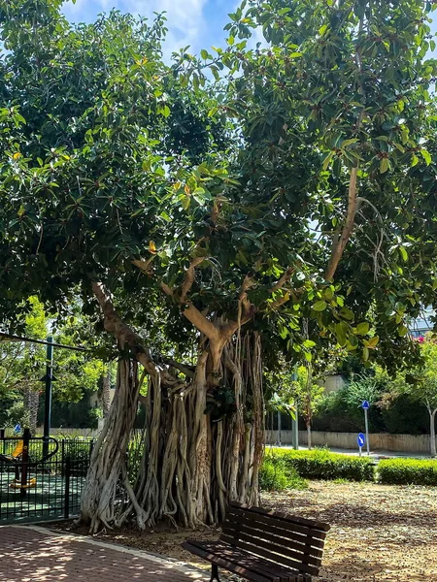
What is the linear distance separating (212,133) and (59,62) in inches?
101

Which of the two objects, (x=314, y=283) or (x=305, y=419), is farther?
(x=305, y=419)

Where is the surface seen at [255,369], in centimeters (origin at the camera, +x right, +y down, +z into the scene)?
(55, 115, 944)

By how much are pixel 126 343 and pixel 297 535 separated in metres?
4.54

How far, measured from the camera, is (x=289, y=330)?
9836 millimetres

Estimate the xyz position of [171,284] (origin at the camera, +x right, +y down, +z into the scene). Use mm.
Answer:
(-476, -64, 6492)

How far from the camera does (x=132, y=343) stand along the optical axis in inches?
361

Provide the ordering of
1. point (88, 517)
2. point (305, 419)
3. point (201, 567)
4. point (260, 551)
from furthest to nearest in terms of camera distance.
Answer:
point (305, 419), point (88, 517), point (201, 567), point (260, 551)

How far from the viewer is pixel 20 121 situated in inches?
314

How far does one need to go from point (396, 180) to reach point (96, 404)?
38.2 meters

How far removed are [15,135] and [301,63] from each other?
4.09m

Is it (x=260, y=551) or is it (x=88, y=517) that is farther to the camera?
(x=88, y=517)

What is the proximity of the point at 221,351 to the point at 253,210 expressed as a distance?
2.92 metres

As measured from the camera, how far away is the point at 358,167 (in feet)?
22.2

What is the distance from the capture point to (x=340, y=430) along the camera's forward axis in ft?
121

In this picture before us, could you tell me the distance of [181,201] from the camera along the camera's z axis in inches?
232

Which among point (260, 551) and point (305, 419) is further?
point (305, 419)

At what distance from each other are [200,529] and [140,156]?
4835mm

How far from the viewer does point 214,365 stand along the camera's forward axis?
894cm

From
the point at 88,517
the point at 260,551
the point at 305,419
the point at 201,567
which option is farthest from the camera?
the point at 305,419

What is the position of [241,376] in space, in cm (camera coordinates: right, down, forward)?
(33, 124, 925)

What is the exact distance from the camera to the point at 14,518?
31.9 feet

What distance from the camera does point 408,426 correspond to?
108ft
